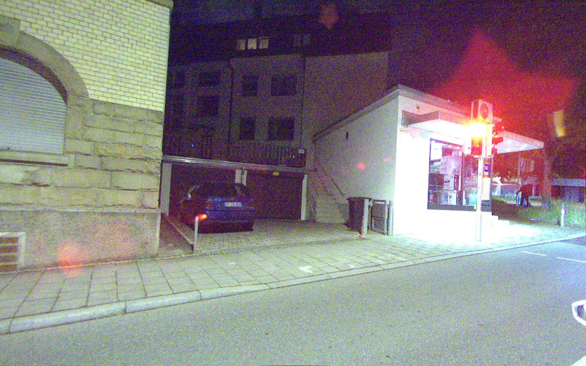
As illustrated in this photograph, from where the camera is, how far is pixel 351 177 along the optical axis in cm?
1173

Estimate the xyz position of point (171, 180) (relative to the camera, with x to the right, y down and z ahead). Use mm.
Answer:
(-4897, -169, 11903)

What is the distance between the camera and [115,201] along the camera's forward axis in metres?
5.29

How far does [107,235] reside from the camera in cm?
517

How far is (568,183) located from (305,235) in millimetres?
57716

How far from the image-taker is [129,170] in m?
5.43

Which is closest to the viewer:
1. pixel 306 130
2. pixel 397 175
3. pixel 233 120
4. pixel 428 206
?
pixel 397 175

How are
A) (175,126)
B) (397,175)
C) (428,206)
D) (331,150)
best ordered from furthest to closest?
(175,126) > (331,150) > (428,206) > (397,175)

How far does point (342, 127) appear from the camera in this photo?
12.9 m

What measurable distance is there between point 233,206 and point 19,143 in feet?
14.7

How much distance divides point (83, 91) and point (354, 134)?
8871 millimetres

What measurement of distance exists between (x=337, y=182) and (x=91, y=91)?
9.66 metres

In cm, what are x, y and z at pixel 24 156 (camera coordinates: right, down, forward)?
(-418, -43, 464)

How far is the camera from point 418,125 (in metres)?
9.35

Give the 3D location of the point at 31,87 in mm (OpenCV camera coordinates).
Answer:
(-4284, -1524, 4890)

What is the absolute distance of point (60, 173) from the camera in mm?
4895

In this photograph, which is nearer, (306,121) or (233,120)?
(306,121)

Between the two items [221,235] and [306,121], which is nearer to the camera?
[221,235]

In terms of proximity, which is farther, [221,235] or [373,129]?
[373,129]

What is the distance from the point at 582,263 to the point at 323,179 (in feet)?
33.1

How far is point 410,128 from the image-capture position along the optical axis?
930 cm

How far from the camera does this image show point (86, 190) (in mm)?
5060

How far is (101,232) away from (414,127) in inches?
338
